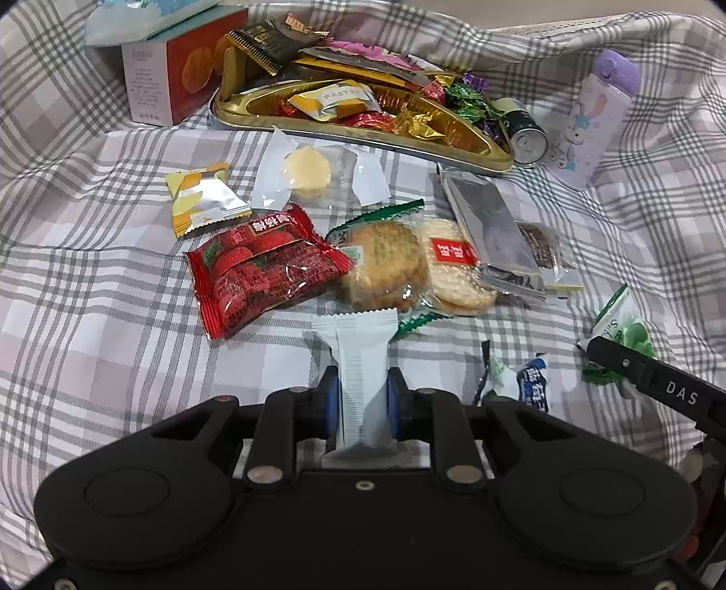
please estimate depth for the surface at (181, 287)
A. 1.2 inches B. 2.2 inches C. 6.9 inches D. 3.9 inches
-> C. 6.9 inches
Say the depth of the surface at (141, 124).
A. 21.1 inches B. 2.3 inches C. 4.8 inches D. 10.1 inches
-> D. 10.1 inches
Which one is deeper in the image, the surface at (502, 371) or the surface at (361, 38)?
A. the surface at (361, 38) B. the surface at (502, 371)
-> A. the surface at (361, 38)
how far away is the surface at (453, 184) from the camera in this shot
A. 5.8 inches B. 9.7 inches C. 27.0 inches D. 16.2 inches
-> B. 9.7 inches
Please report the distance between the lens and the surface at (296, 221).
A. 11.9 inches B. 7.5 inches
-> B. 7.5 inches
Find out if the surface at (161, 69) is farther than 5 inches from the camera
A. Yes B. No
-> A. Yes
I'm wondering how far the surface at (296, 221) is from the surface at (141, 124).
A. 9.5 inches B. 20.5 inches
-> A. 9.5 inches
